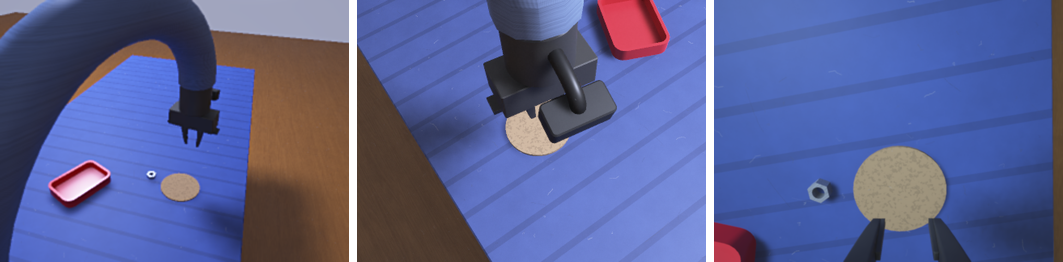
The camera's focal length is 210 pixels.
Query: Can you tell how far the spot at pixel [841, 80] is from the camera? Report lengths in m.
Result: Looks like 0.191m.
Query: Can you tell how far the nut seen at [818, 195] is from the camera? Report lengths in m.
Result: Looks like 0.216m.
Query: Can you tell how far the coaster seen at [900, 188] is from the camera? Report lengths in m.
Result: Looks like 0.207m.
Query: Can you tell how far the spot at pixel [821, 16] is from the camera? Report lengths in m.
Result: Looks like 0.180m.
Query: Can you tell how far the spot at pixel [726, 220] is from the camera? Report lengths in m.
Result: Looks like 0.237m.
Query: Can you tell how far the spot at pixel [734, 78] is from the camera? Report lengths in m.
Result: Looks like 0.199m.
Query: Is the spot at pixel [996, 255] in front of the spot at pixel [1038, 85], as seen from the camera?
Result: No.
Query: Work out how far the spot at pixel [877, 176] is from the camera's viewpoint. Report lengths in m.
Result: About 0.206m.
